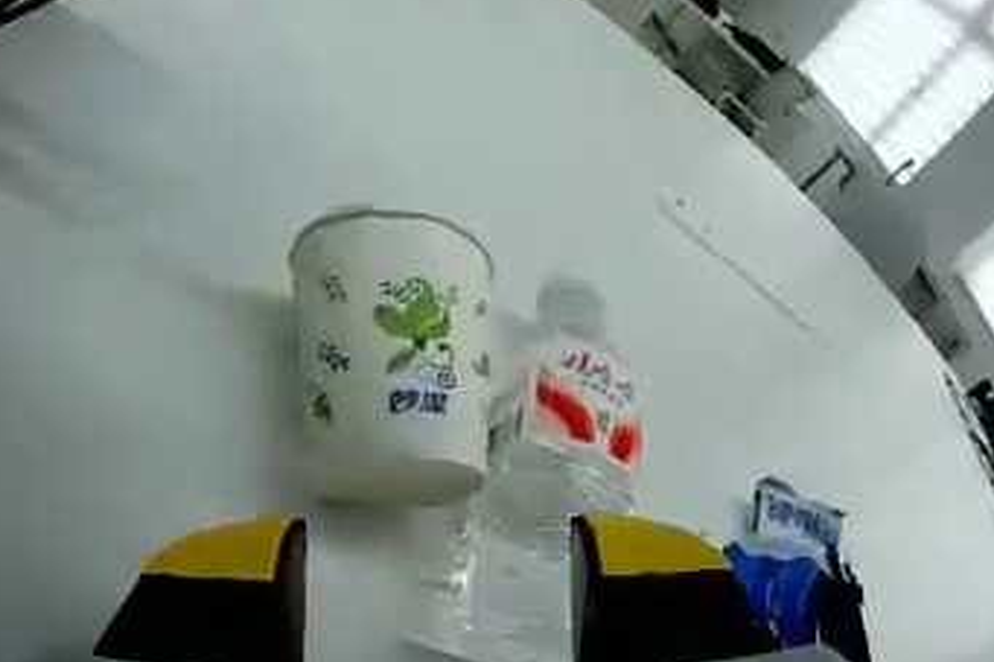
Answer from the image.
Question: Would the paper cup make it through a 120mm-wide passage?
Answer: yes

Question: How big is the paper cup along its longest side?
Answer: 90mm

Question: How far from the camera would you say the paper cup is?
Answer: 180mm

